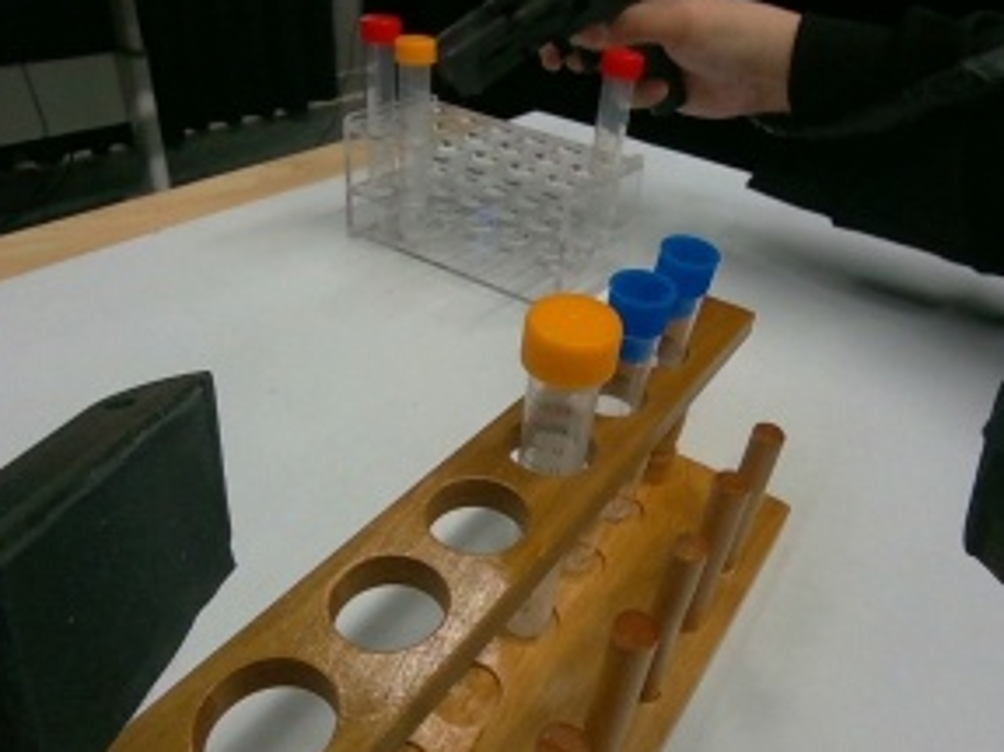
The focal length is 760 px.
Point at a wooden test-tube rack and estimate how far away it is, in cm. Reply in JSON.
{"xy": [481, 729], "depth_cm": 19.8}
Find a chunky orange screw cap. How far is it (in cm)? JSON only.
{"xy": [571, 327], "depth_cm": 15.7}
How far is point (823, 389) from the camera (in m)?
0.38
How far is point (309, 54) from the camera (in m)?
2.56
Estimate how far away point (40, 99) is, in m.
1.55
